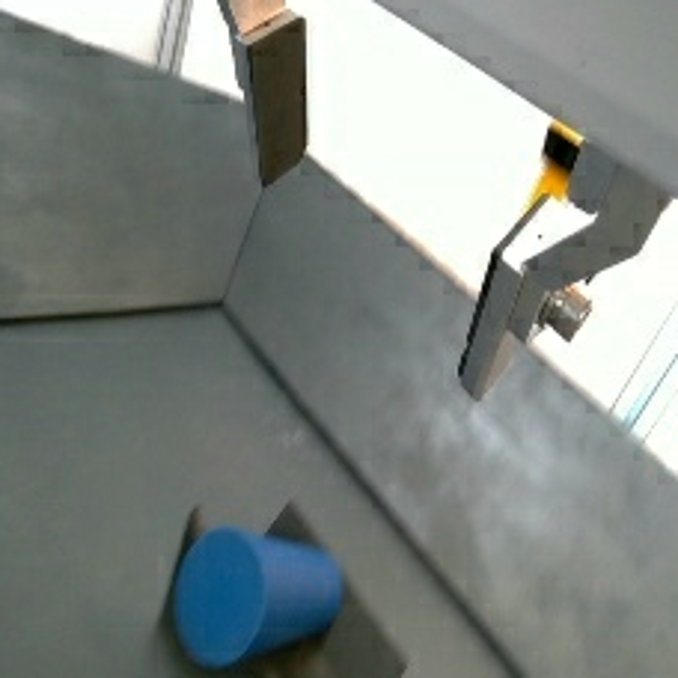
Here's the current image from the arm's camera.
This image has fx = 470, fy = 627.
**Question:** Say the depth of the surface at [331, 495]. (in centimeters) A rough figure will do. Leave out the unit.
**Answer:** 44

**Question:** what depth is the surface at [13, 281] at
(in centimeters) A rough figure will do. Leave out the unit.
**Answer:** 40

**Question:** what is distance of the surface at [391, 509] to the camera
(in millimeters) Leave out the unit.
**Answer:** 447

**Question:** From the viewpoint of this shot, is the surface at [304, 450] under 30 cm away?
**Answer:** No

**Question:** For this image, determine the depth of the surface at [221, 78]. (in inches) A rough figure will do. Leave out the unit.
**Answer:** 34

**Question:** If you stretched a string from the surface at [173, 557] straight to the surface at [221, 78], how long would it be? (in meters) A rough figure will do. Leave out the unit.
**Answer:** 0.74

